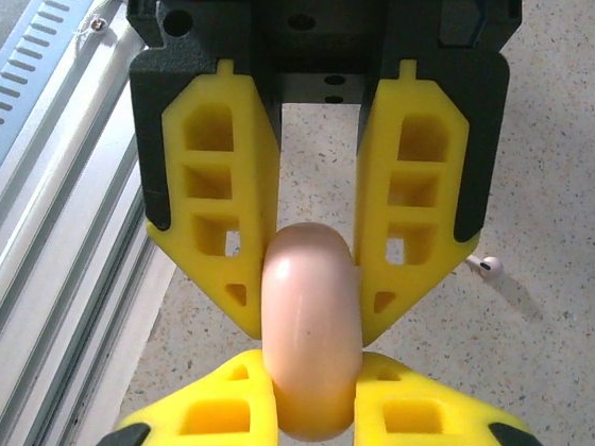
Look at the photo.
Prompt: Which has the larger distance to the camera, the grooved aluminium rail at (44,155) or pixel (216,181)?
Response: the grooved aluminium rail at (44,155)

Prompt: How far off is pixel (168,310) from whoever took this picture?
Response: 26.9 cm

Prompt: Depth reading at pixel (83,110)?
Response: 29.5 cm

Prompt: Is pixel (71,347) at less than 20 cm from the camera?
Response: no

Prompt: How far is pixel (40,150) located from the grooved aluminium rail at (44,155)?
Response: 0.4 cm

Prompt: How far does the camera sit from pixel (104,383)?
Response: 25.6 cm

Prompt: How far is pixel (40,150) from me, looking through this camera?
Response: 28.4 cm

